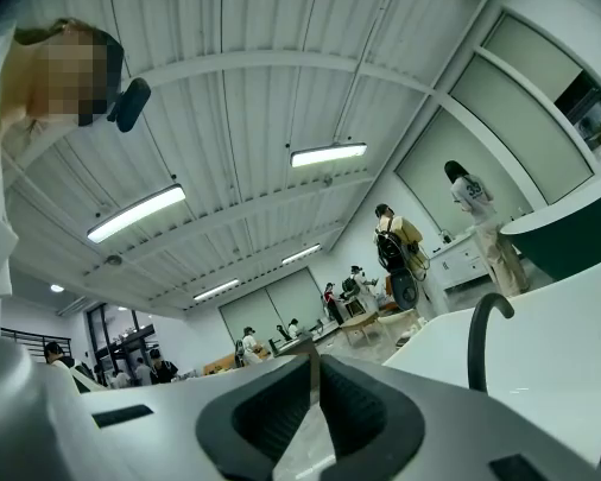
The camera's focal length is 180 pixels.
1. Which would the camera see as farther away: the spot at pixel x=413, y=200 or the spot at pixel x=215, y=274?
spot at pixel x=215, y=274
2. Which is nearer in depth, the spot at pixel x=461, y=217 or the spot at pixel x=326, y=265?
spot at pixel x=461, y=217
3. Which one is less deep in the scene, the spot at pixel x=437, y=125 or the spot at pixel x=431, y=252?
spot at pixel x=437, y=125
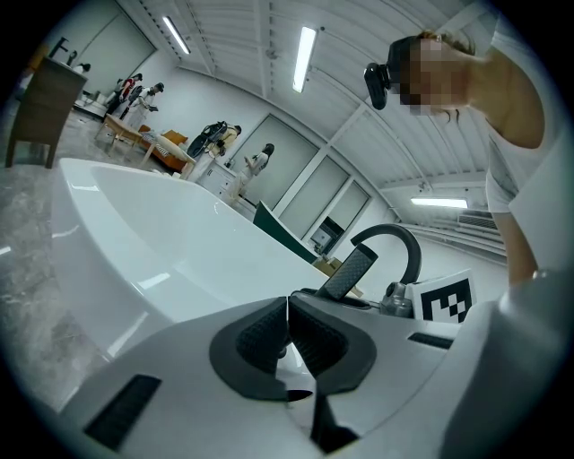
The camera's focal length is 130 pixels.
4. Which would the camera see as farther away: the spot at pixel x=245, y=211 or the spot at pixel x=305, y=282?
spot at pixel x=245, y=211
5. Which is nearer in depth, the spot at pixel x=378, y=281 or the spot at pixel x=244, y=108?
spot at pixel x=244, y=108
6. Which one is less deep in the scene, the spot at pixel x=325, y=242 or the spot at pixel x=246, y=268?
spot at pixel x=246, y=268
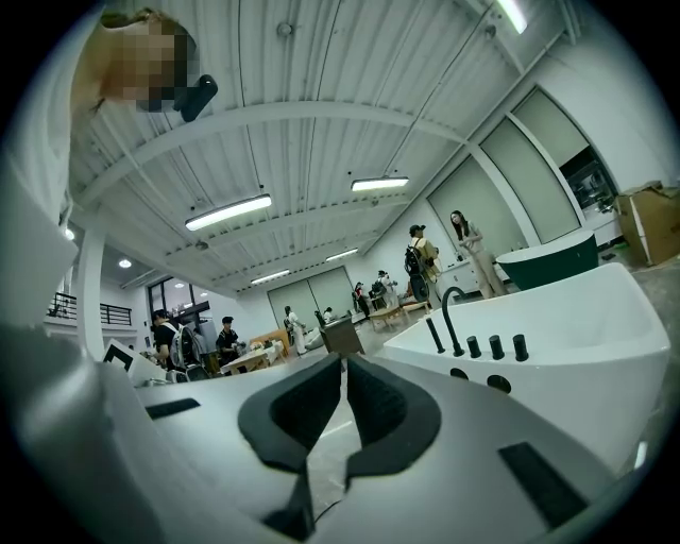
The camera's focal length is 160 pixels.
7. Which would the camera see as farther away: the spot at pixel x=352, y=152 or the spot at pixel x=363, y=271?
spot at pixel x=363, y=271
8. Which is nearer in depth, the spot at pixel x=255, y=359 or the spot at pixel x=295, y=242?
spot at pixel x=255, y=359
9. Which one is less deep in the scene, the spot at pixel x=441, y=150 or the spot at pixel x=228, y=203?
spot at pixel x=228, y=203
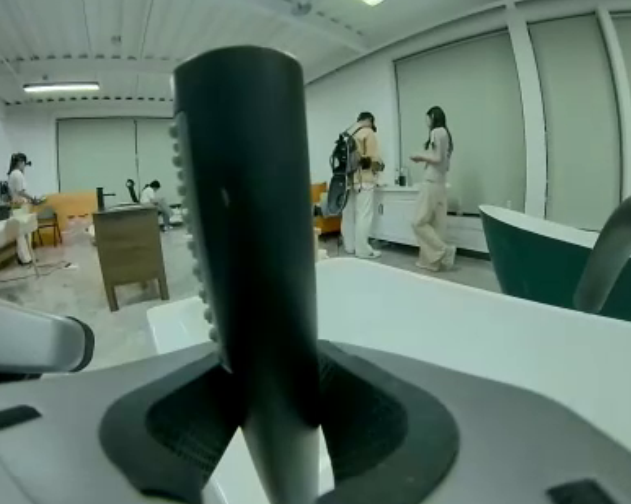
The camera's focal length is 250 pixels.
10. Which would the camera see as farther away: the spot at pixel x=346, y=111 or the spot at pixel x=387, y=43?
spot at pixel x=346, y=111
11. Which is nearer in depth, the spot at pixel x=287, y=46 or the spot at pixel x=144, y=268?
spot at pixel x=144, y=268
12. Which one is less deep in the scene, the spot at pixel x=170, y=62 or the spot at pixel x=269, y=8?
spot at pixel x=269, y=8
